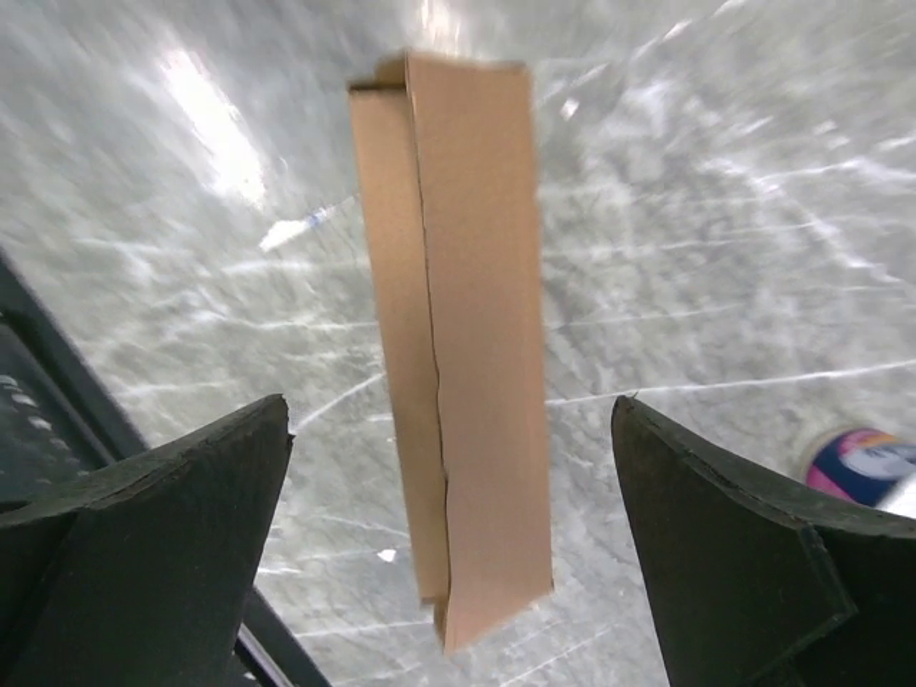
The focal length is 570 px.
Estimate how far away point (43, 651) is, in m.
0.068
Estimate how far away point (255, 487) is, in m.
0.125
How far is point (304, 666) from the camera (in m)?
0.325
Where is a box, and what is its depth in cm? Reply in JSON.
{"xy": [444, 132], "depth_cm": 13.4}
